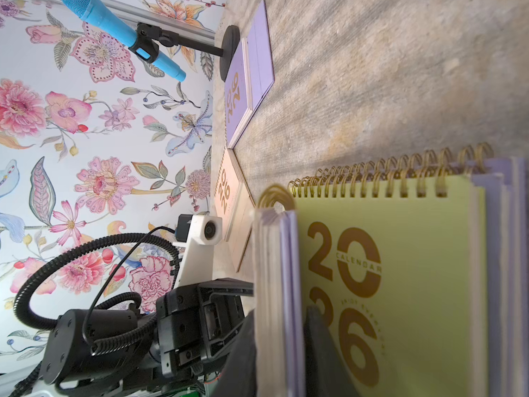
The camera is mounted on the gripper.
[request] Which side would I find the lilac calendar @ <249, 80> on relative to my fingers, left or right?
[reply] left
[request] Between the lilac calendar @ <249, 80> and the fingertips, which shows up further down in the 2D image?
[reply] the fingertips
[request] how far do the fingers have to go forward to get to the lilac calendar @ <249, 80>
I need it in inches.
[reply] 15.4
